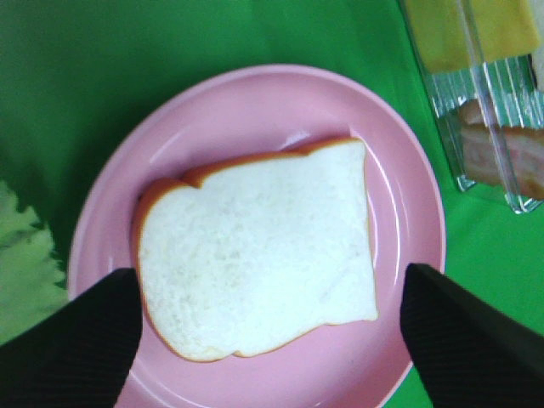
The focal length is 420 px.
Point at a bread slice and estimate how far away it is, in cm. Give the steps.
Pixel: (252, 248)
Endpoints: (241, 158), (278, 347)
Span in pixels = √((278 − 241)² + (347 − 158)²) = 193 px
Actual span ≈ 10.4 cm
Distance from the camera = focal length × actual span / span in pixels = 420 × 10.4 / 193 = 22.6 cm
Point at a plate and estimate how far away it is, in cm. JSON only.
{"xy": [265, 108], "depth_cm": 21.7}
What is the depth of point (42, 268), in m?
0.16
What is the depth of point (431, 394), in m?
0.10
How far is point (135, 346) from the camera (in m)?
0.12
